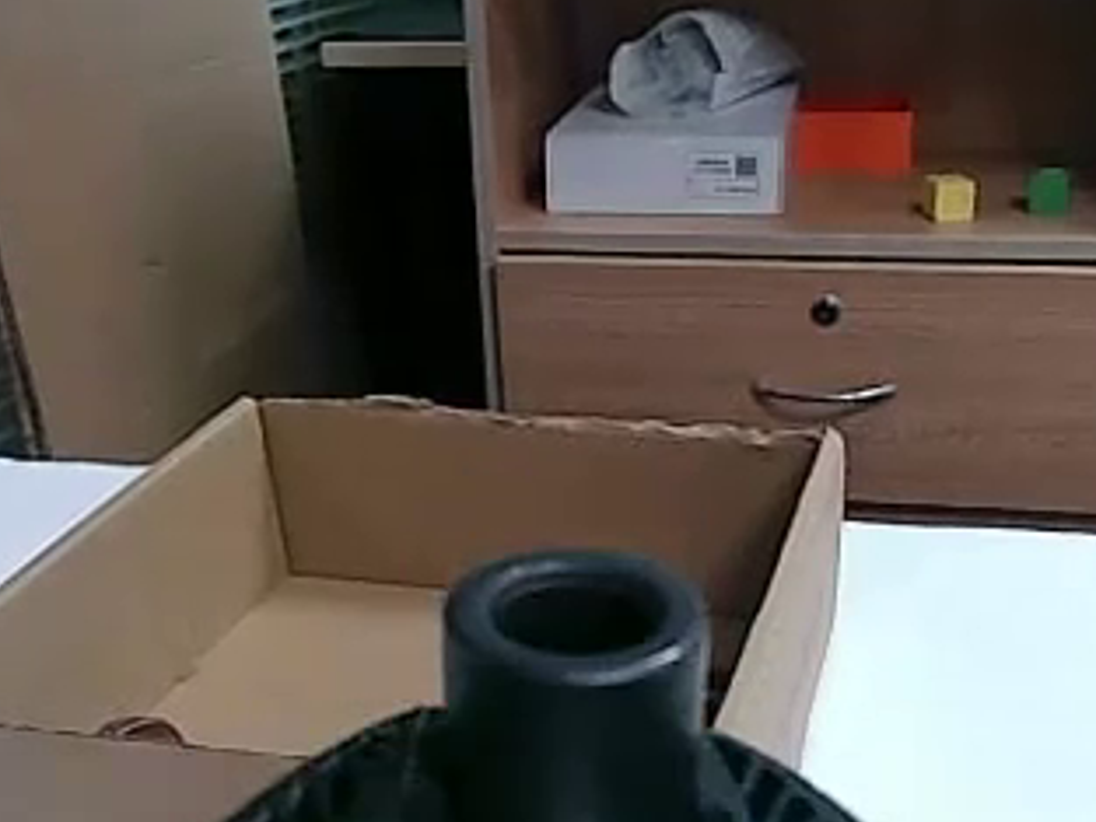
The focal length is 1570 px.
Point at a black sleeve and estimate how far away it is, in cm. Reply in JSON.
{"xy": [579, 806], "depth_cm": 11.3}
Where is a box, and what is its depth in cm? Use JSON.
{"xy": [299, 610], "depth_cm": 41.2}
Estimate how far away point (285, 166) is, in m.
1.655
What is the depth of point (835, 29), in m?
1.440
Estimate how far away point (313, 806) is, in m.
0.114
